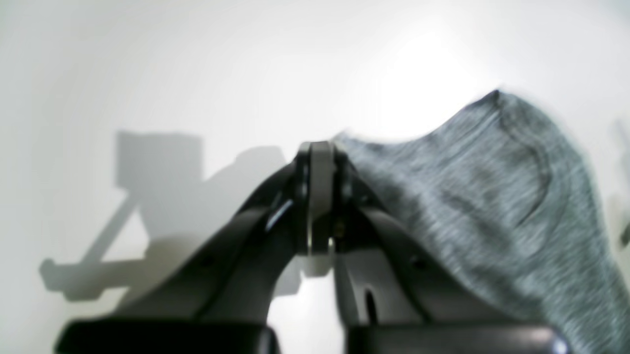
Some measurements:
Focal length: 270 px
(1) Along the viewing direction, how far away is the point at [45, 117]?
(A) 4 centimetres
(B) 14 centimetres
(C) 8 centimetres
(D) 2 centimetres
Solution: B
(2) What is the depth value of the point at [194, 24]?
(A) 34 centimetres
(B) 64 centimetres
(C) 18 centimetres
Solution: C
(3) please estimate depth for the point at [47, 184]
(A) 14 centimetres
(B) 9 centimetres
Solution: A
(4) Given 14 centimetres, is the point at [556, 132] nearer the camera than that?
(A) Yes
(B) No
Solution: B
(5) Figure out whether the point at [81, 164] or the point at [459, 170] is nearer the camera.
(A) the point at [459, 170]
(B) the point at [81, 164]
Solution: B
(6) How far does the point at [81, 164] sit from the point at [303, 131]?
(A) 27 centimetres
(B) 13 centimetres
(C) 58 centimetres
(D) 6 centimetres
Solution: B
